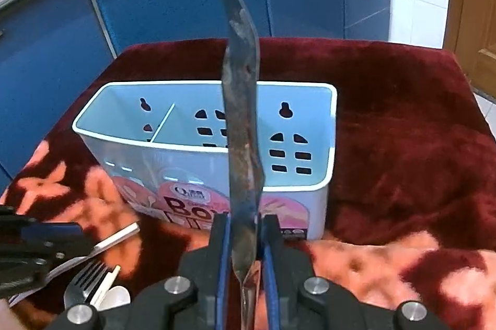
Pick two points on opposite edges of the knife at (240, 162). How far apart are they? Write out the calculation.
Real size ≈ 1.0 cm
Opposite edges: (229, 163), (261, 162)
Size in the image = √((261 − 229)² + (163 − 162)²) = 32 px
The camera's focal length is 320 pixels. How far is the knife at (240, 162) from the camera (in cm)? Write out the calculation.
Distance from the camera = focal length × real size / size in the image = 320 × 1.0 / 32 = 10.0 cm
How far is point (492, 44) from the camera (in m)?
1.00
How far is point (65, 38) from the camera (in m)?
0.59
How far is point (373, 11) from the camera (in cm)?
125.3
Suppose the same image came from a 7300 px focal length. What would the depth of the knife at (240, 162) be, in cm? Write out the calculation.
Distance from the camera = focal length × real size / size in the image = 7300 × 1.0 / 32 = 228.1 cm
